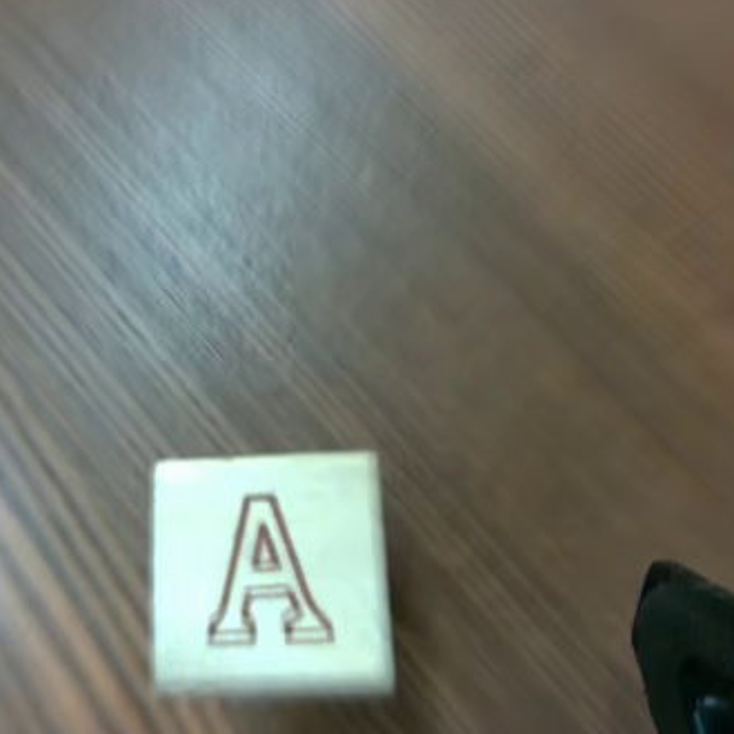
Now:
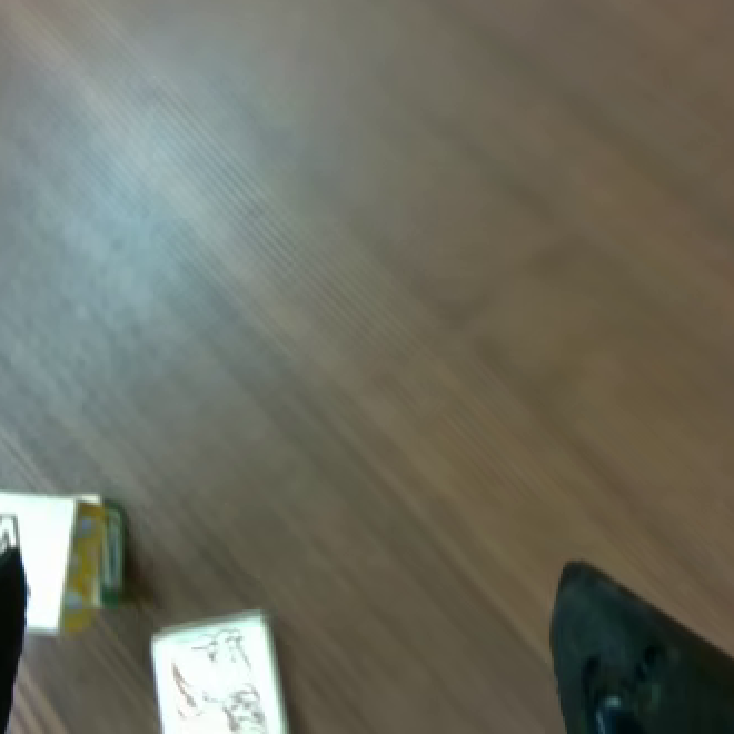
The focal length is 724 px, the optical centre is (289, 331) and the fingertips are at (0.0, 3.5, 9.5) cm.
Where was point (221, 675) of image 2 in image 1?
out of view
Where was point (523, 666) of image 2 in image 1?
out of view
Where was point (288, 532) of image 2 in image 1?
[612, 529]
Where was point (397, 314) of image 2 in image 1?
out of view
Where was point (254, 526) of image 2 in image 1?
[561, 517]
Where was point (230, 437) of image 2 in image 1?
[512, 382]
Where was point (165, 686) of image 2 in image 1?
out of view
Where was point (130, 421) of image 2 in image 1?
[361, 356]
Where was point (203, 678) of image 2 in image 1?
out of view
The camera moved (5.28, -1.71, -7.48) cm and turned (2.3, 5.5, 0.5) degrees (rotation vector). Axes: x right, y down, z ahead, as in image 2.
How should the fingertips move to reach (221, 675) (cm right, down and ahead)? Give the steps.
Same point in image 1: out of view, so can't triangulate
Depth by eye ≈ 20.0 cm
Right of the camera = (x − centre x) × depth ÷ focal length = (221 − 289) × 20.0 ÷ 724 = -1.9 cm
Down from the camera = (y − centre y) × depth ÷ focal length = (675 − 331) × 20.0 ÷ 724 = 9.5 cm
From the fingertips = (right, down, depth) − fingertips = (-1.9, 9.5, 20.0) − (0.0, 3.5, 9.5) = (-1.9, 6.0, 10.5) cm
Between the fingers? no
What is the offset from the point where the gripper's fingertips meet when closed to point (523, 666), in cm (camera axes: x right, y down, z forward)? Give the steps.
Same point in image 1: out of view, so can't triangulate
Depth by eye ≈ 21.5 cm
Right of the camera = (x − centre x) × depth ÷ focal length = (523 − 289) × 21.5 ÷ 724 = 6.9 cm
Down from the camera = (y − centre y) × depth ÷ focal length = (666 − 331) × 21.5 ÷ 724 = 9.9 cm
From the fingertips = (right, down, depth) − fingertips = (6.9, 9.9, 21.5) − (0.0, 3.5, 9.5) = (6.9, 6.4, 12.0) cm
Between the fingers? no
